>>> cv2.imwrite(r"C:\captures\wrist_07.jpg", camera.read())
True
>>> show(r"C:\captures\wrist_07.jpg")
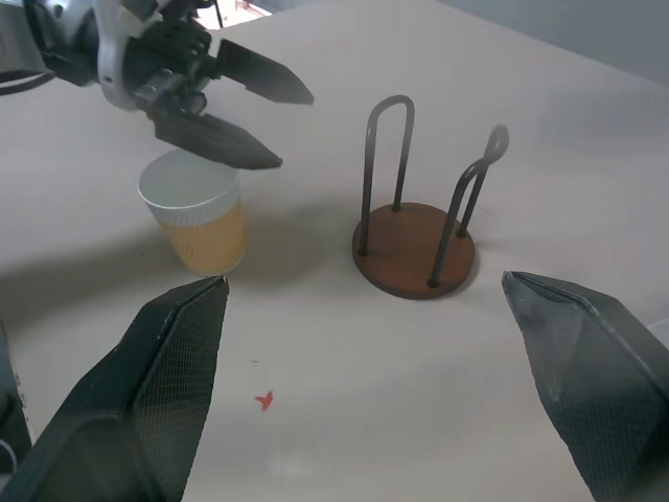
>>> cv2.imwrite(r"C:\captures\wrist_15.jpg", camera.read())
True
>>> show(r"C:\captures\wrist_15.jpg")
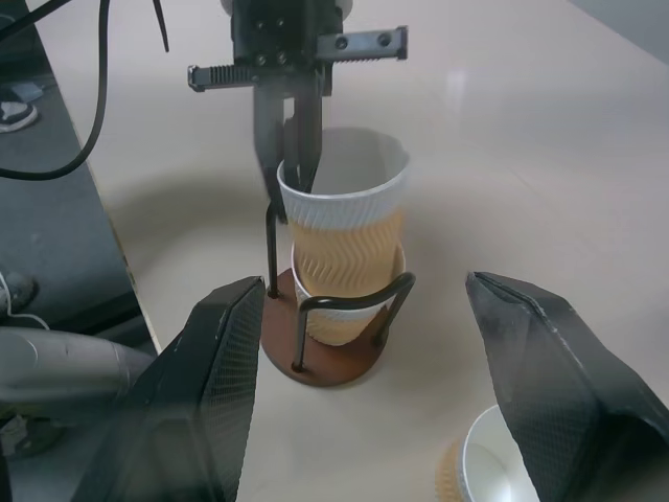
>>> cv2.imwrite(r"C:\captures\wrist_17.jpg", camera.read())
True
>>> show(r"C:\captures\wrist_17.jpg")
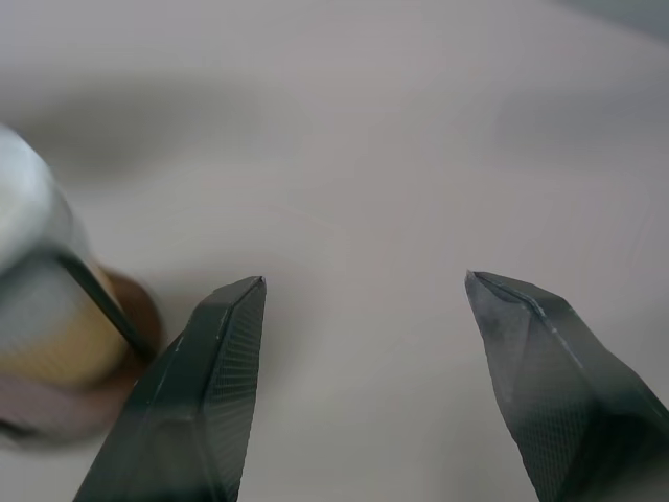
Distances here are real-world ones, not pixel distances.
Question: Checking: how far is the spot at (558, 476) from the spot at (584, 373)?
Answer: 0.7 in.

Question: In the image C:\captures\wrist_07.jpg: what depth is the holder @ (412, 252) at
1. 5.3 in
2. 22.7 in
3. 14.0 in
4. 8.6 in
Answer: 3.

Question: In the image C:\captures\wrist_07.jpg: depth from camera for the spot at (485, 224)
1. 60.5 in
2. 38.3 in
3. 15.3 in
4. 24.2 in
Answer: 3.

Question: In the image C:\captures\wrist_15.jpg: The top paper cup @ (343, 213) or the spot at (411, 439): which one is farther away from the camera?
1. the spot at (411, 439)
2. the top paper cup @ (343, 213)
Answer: 1.

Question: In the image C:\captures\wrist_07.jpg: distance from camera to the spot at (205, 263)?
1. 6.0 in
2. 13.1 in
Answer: 2.

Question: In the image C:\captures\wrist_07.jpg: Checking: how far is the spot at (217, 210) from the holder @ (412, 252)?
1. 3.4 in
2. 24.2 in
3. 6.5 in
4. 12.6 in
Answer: 3.

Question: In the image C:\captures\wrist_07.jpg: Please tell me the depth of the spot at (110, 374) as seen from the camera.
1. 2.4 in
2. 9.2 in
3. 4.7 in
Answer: 1.

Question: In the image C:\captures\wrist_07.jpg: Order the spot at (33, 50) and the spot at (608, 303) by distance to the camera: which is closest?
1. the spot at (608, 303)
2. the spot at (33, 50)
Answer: 1.

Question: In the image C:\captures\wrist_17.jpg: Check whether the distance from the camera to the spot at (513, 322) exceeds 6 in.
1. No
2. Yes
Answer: 1.

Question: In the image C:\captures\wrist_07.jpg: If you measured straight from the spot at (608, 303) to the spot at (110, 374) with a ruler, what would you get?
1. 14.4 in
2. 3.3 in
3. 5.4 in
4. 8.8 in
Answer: 2.

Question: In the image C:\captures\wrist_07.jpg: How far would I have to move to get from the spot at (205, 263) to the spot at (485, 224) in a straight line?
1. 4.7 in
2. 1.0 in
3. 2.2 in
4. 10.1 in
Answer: 4.

